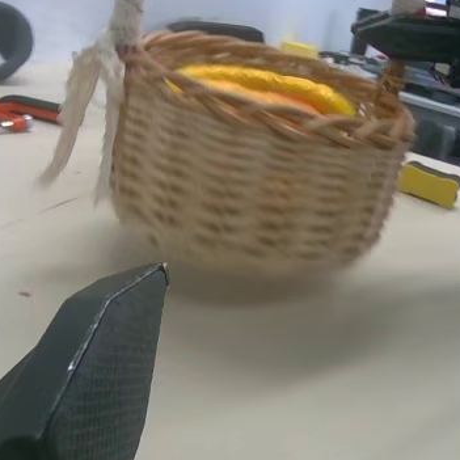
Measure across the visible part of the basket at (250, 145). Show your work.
Actual size: about 20.4 cm
Edges: (86, 50), (383, 222)
Size in the image = sqrt((383 - 86)^2 + (222 - 50)^2) = 343 px
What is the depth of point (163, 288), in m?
0.097
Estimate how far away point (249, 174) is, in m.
0.277
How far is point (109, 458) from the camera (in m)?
0.069
